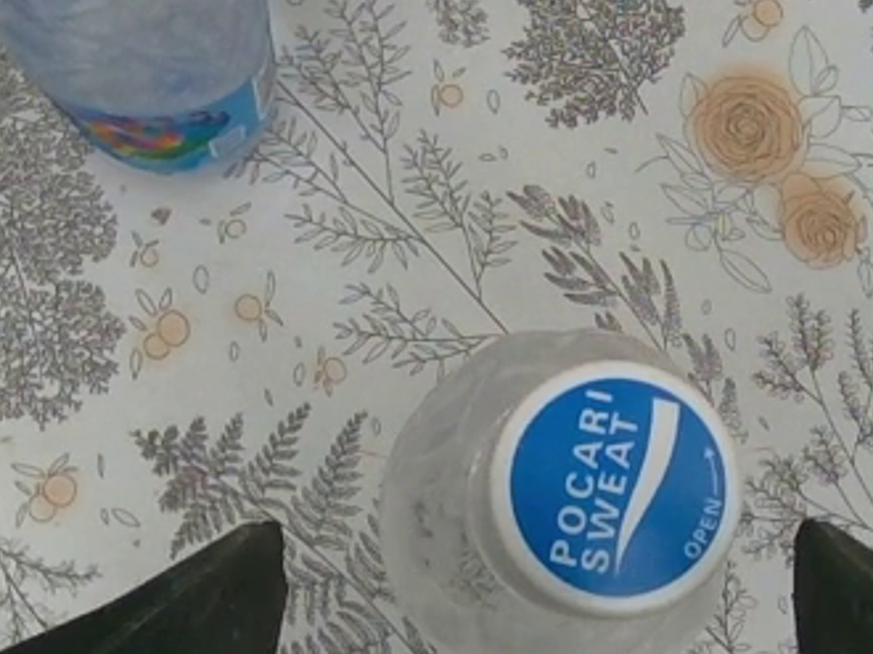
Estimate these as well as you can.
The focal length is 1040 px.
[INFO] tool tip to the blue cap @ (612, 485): 3.7 centimeters.
